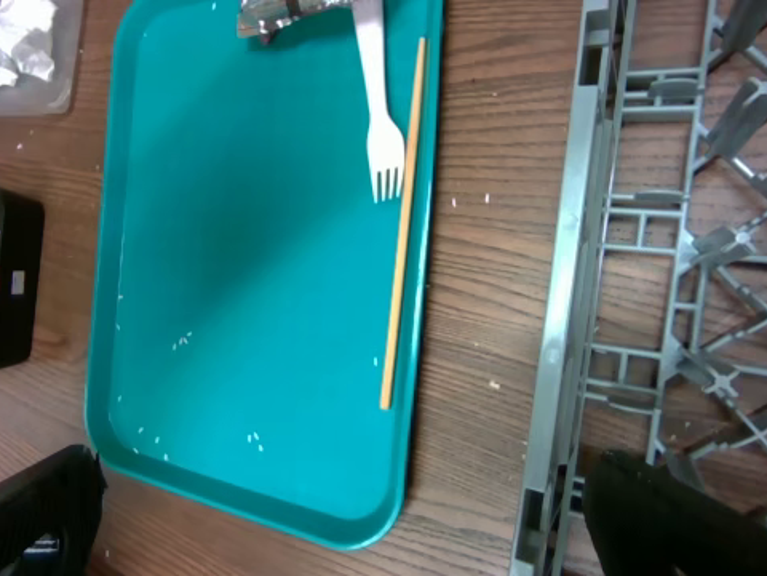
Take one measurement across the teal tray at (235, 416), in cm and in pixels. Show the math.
Real size ≈ 35.7 cm
Opposite edges: (241, 514), (280, 32)
Size in pixels = √((280 - 241)² + (514 - 32)²) = 484 px
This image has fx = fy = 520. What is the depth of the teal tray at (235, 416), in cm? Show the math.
Depth = focal length · real size / size in pixels = 520 · 35.7 / 484 = 38.4 cm
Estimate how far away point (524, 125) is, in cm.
30.7
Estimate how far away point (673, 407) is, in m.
0.263
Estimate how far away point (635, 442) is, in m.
0.268
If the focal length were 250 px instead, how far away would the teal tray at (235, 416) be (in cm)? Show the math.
Depth = focal length · real size / size in pixels = 250 · 35.7 / 484 = 18.4 cm
